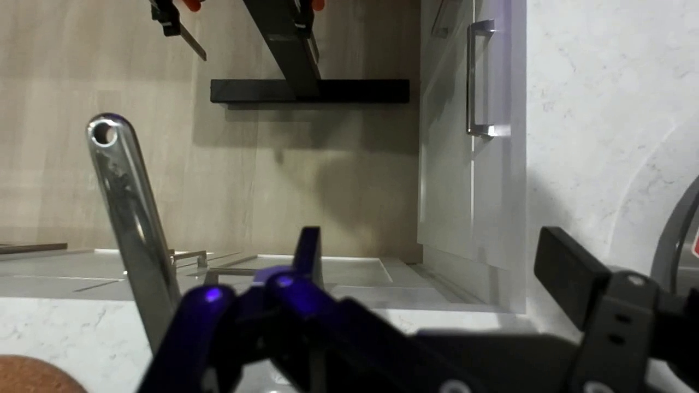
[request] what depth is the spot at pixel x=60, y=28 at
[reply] approximately 1380 millimetres
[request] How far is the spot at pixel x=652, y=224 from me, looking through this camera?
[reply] approximately 326 millimetres
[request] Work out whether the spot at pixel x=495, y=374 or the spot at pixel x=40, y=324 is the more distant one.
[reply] the spot at pixel x=40, y=324
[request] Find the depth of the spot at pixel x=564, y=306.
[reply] approximately 139 millimetres
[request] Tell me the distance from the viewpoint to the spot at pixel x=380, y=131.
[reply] approximately 1294 millimetres
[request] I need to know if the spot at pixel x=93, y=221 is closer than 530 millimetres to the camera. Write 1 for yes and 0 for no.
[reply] 0
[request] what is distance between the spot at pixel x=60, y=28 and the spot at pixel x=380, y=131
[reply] approximately 1159 millimetres
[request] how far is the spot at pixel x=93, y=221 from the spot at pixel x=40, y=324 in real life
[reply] approximately 1154 millimetres
